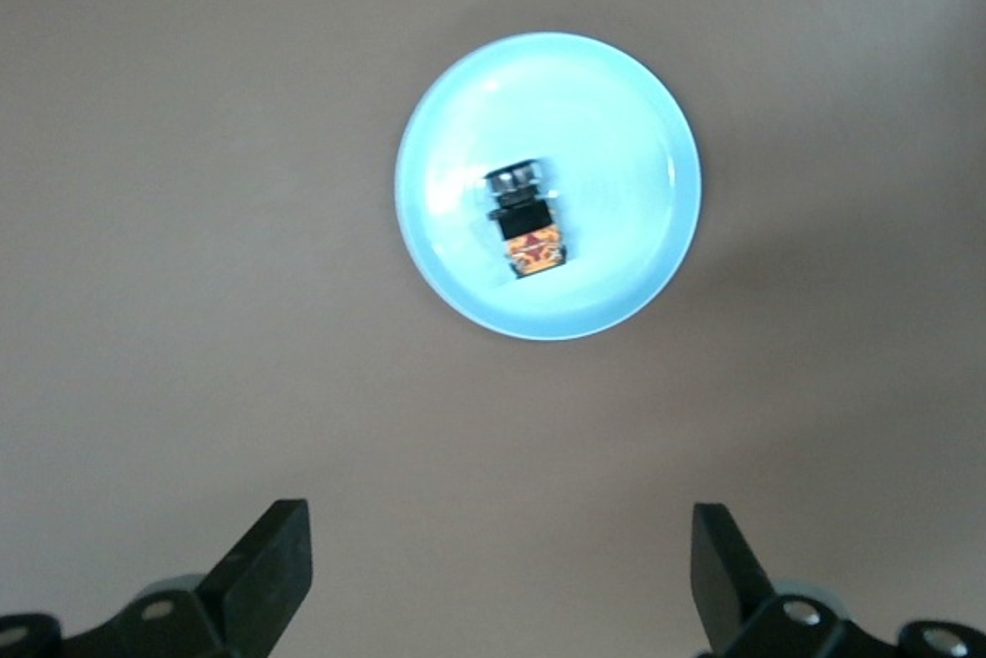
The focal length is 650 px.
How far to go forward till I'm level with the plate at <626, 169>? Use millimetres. 253
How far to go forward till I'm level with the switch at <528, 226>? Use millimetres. 229
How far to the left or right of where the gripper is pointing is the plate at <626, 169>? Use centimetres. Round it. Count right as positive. 6
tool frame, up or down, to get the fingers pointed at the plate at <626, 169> up
